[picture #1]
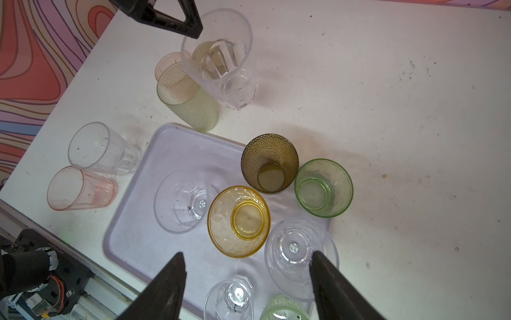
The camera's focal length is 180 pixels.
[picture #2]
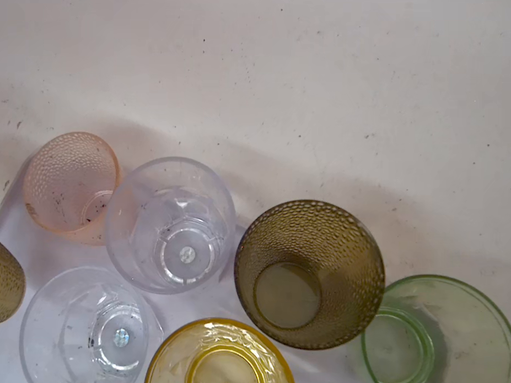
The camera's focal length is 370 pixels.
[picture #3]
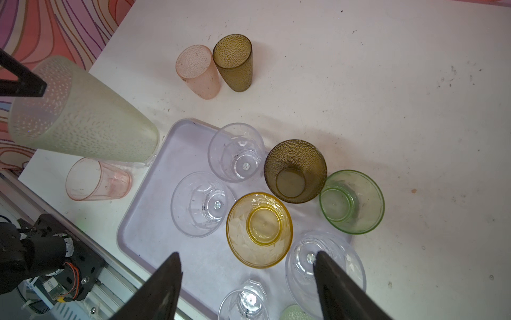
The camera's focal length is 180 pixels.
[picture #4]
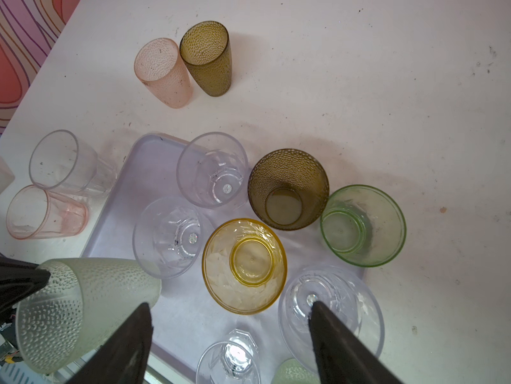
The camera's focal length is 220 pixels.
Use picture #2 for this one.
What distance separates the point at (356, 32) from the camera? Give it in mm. 392
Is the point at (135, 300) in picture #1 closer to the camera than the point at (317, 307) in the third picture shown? yep
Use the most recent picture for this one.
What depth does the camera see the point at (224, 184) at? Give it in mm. 322
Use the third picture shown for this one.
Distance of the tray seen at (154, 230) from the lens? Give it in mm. 342
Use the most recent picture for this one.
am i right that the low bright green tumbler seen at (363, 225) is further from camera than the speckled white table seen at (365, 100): nope
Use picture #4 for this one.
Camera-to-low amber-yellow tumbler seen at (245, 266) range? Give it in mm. 290
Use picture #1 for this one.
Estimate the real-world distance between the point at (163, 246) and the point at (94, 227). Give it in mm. 162
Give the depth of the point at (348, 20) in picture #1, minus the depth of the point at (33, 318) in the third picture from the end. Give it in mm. 199
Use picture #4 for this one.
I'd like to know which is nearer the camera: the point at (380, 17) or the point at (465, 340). point at (465, 340)
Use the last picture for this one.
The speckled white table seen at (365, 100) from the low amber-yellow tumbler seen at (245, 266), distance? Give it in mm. 284
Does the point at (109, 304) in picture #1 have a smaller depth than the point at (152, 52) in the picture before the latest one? yep
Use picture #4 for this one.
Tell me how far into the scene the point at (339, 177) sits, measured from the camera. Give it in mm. 316
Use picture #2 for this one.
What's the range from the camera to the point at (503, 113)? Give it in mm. 363
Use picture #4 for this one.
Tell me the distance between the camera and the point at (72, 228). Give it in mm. 308
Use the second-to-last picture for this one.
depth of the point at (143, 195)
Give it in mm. 365
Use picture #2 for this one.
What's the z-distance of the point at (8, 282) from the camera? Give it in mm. 213
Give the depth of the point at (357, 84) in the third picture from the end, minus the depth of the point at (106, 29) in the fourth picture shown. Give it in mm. -65
